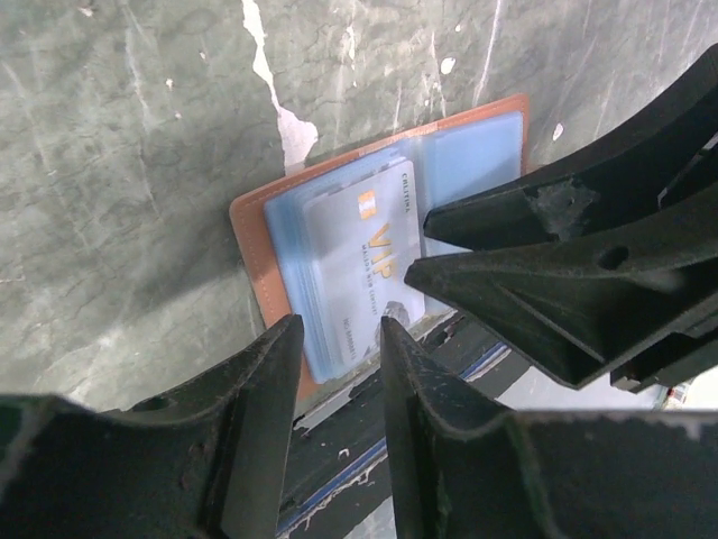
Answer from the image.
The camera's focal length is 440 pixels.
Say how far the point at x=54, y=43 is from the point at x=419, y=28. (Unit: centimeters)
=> 12.7
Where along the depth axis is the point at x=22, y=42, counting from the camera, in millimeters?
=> 108
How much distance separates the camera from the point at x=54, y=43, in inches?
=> 4.4
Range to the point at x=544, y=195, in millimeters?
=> 174
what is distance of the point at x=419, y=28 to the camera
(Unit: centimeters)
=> 17.6
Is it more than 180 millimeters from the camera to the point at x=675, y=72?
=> Yes
